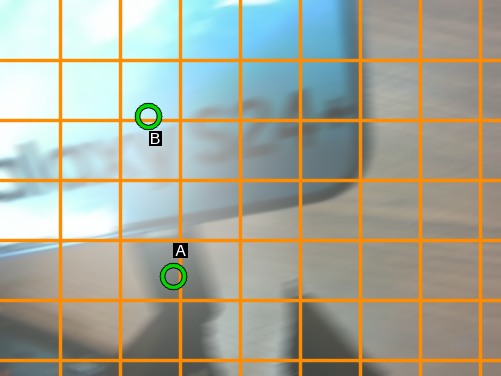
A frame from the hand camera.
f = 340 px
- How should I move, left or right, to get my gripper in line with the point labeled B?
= left
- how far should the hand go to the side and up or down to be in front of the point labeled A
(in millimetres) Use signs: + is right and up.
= [-13, +30]
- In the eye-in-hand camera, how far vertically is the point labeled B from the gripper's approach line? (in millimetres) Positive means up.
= +60
